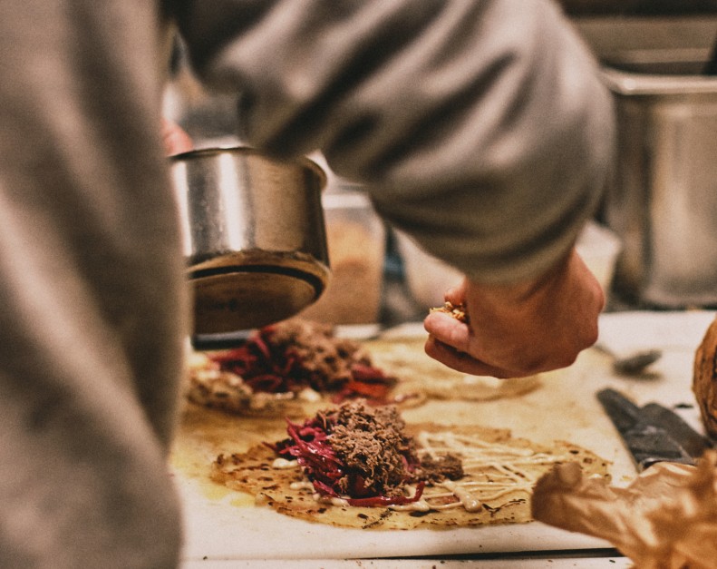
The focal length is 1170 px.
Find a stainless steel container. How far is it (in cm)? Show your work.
Pixel: (249, 236)
Edges: (237, 147), (264, 325)
Apparent span = sqrt((264 - 237)^2 + (325 - 147)^2) = 180 px
Real span: about 12.8 cm
Distance = focal length * real span / apparent span = 1170 * 12.8 / 180 = 83.2 cm
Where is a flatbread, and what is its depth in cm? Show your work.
Pixel: (439, 502)
Edges: (216, 480), (607, 469)
Apparent span = sqrt((607 - 216)^2 + (480 - 469)^2) = 391 px
Real span: about 29.2 cm
Distance = focal length * real span / apparent span = 1170 * 29.2 / 391 = 87.4 cm
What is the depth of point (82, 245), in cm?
54.1
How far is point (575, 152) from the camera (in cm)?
54.9
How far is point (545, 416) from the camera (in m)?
0.98
